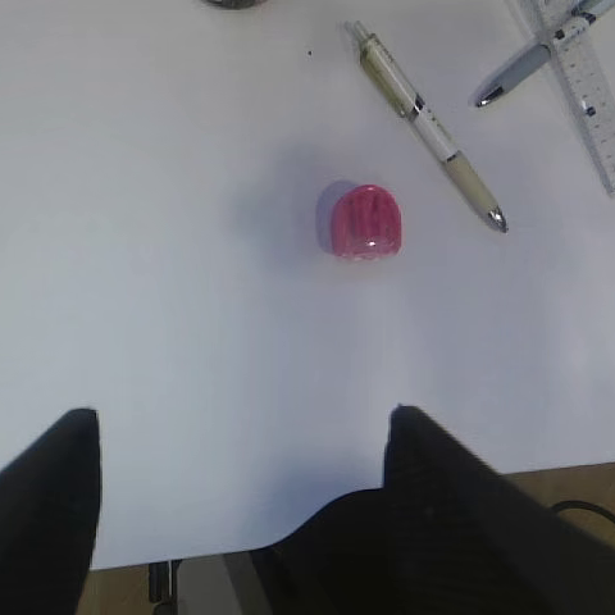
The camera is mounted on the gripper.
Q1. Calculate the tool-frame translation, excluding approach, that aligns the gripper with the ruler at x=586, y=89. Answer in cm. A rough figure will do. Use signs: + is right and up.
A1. (+21, +5)

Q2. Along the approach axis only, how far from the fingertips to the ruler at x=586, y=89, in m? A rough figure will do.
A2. 0.30

